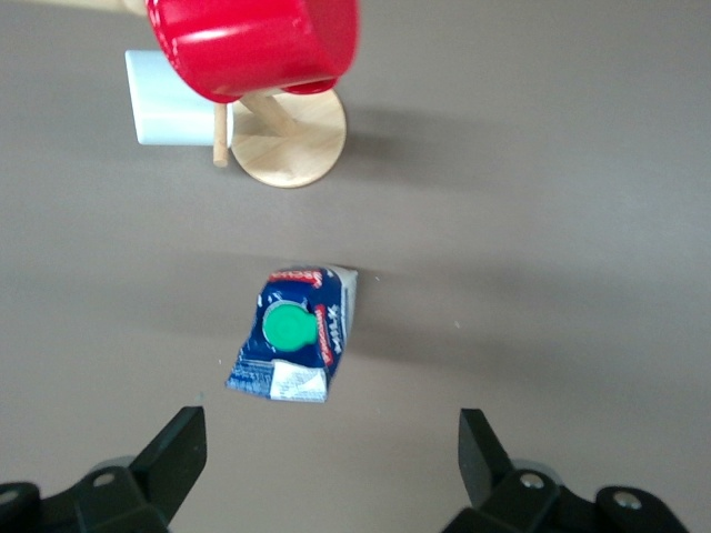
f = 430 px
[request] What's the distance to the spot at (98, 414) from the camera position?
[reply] 511 mm
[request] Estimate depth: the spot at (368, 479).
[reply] 509 mm
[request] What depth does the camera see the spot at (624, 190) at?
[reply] 457 mm
